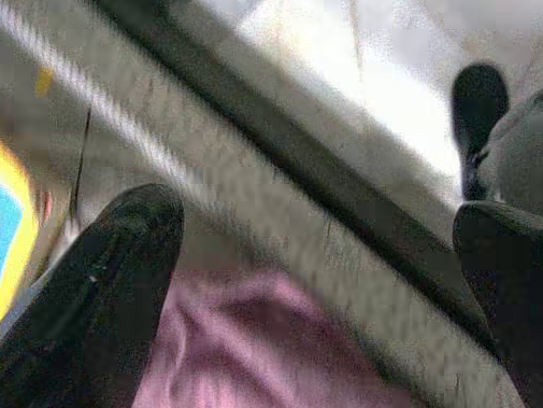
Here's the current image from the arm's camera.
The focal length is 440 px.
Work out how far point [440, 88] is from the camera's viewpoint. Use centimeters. 58.2 cm from the camera.
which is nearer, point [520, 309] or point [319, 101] Point [520, 309] is closer.
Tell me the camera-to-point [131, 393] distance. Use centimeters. Looks like 8.2 cm.
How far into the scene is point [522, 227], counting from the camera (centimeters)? Roughly 7.8 cm.
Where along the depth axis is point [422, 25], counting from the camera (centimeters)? Its depth is about 58.2 cm.
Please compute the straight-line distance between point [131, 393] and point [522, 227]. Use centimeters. ~7.7 cm
